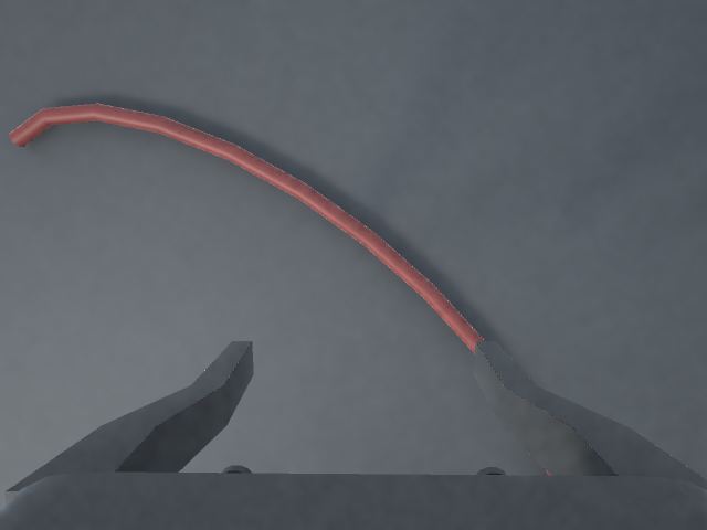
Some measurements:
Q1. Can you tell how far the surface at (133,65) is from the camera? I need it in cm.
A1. 17.2cm.

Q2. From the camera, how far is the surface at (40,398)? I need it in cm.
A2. 20.1cm.

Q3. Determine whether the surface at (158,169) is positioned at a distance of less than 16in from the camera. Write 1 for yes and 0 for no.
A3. 1

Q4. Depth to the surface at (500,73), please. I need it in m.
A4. Its depth is about 0.164m.

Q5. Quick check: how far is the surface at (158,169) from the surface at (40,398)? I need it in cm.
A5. That's roughly 11.3cm.

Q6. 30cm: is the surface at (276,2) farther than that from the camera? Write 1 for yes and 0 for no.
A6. 0

